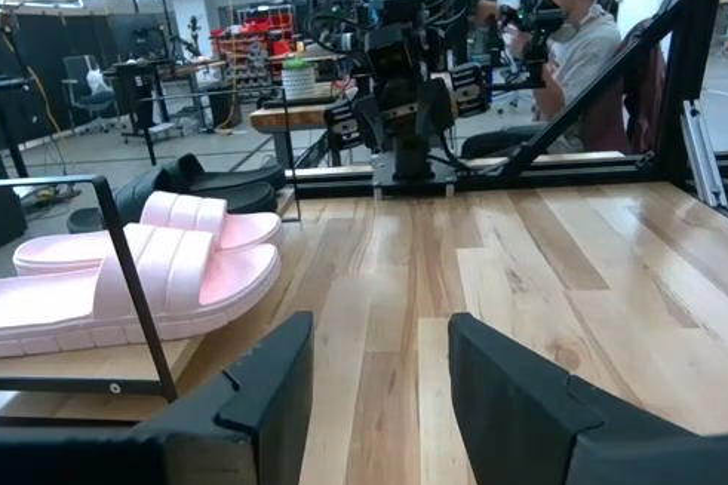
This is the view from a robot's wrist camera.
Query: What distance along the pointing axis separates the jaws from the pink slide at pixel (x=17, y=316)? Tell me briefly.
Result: Approximately 8.2 inches.
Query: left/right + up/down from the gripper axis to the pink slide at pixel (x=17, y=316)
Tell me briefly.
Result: The gripper should go 9.7 inches left and 4.1 inches down.
